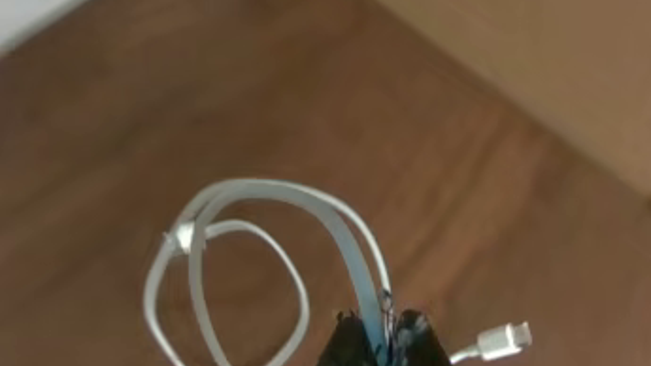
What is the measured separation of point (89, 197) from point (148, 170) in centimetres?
3.8

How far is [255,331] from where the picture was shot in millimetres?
367

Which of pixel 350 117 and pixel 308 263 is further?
pixel 350 117

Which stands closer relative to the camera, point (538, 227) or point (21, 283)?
point (21, 283)

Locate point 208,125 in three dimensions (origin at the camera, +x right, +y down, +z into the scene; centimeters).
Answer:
(-7.8, -3.9, 41.9)

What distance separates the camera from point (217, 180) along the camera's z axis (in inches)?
15.88

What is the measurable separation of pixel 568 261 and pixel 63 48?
37.6 cm

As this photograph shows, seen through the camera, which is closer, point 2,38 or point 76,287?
point 76,287

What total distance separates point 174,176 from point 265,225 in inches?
2.64

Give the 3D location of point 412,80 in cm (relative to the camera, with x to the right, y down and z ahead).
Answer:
(6.5, -7.6, 44.8)

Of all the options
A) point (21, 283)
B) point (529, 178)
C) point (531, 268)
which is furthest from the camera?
point (529, 178)

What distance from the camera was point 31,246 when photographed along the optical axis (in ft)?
1.239

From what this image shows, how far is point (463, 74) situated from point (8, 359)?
34.5 centimetres

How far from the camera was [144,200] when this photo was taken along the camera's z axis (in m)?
0.395

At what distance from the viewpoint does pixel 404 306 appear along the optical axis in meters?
0.379

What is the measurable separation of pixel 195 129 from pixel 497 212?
0.211 metres

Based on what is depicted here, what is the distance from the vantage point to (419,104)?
440 millimetres

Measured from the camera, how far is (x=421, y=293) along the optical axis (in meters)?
0.383

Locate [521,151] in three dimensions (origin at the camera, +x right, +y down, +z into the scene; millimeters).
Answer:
(142, -22, 430)

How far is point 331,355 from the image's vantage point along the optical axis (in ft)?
0.265

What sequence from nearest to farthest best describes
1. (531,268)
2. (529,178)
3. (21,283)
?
(21,283), (531,268), (529,178)

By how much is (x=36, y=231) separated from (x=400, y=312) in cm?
22.5

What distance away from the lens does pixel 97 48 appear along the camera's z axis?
0.438 metres
